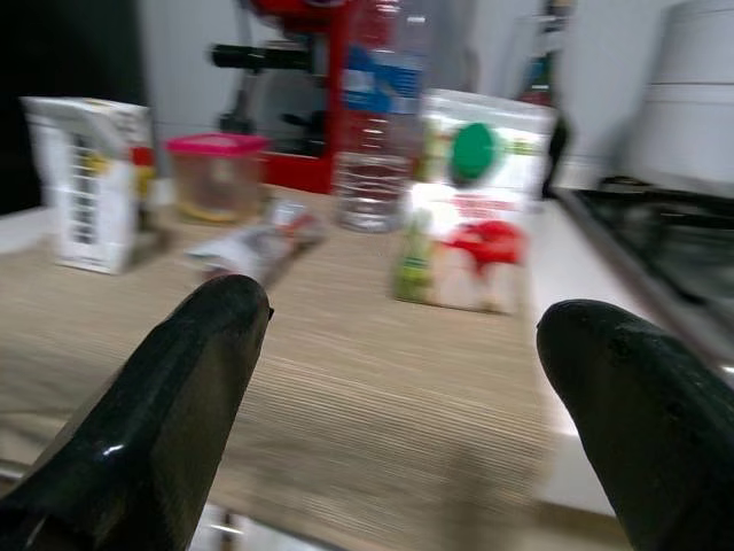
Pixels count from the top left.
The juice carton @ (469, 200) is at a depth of 25 centimeters.
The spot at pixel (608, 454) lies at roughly 8 centimeters from the camera.
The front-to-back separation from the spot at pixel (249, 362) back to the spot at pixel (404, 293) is 17 centimeters.
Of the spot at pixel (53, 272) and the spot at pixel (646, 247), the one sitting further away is the spot at pixel (646, 247).
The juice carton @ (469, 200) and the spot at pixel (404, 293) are 6 centimeters apart.
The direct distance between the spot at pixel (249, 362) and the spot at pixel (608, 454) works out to 7 centimeters.
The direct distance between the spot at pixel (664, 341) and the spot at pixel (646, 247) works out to 34 centimeters.
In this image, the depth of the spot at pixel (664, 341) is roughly 7 centimeters.
